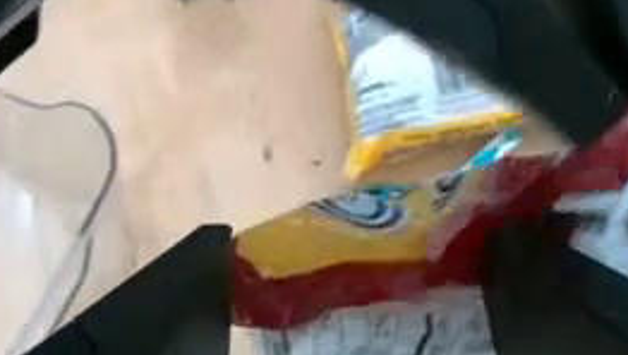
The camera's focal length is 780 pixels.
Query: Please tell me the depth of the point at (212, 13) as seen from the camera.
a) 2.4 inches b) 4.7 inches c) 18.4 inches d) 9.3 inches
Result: c
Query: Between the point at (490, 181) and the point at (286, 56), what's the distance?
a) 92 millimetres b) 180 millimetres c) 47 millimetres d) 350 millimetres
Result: d
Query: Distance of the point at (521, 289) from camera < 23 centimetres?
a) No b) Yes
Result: b
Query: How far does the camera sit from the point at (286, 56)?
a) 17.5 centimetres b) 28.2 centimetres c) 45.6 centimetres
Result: c
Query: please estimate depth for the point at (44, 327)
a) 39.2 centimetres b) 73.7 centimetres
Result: a
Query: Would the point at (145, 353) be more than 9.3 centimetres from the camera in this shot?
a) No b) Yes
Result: a
